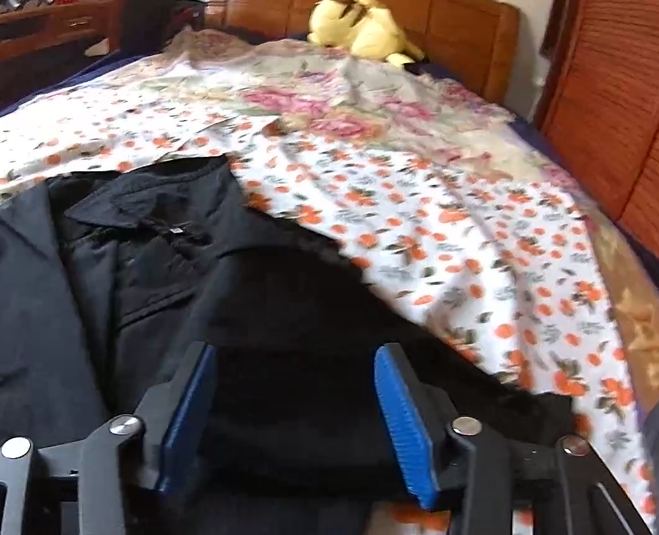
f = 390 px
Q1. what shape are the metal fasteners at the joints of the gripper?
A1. they're round.

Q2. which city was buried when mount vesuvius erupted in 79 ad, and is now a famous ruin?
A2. pompeii was buried by that eruption.

Q3. How far does the camera sit from the surface at (272, 36) (centimeters)? Just the number.
A3. 147.1

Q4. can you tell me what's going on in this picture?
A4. a gripper with two blue-padded fingers is held over a black garment spread out on a bed with patterned covers.

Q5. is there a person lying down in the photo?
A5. no, nobody is lying down in it.

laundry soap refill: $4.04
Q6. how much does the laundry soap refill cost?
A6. $4.04

